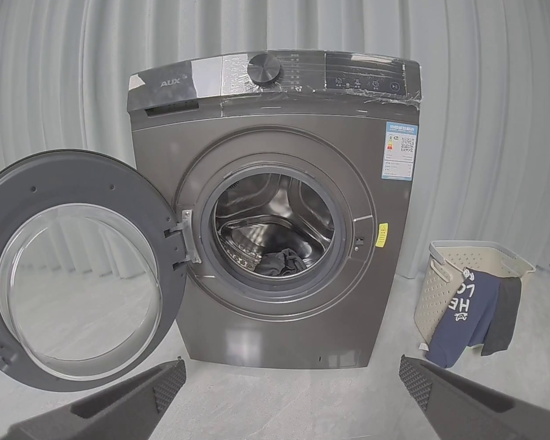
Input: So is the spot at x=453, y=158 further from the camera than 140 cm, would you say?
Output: no
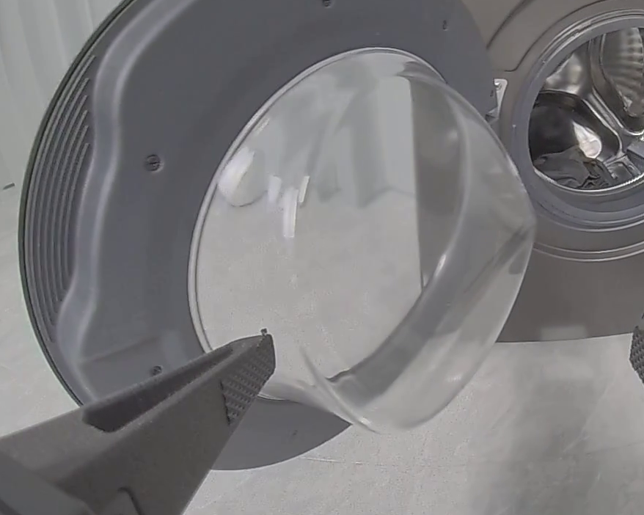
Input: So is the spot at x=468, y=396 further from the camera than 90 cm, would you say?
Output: no
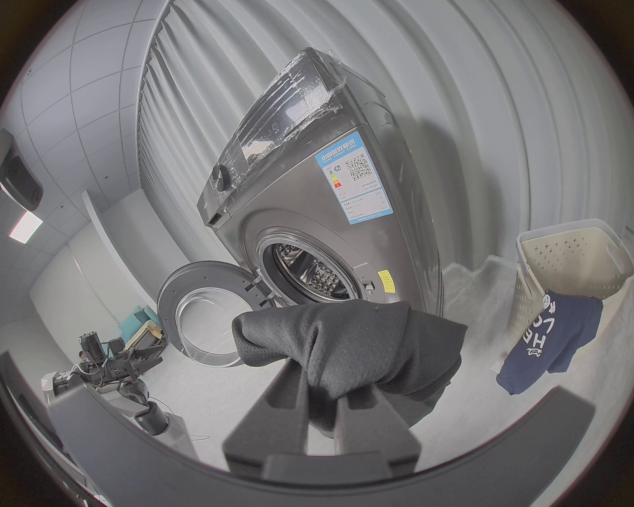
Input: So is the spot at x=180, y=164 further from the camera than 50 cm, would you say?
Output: yes
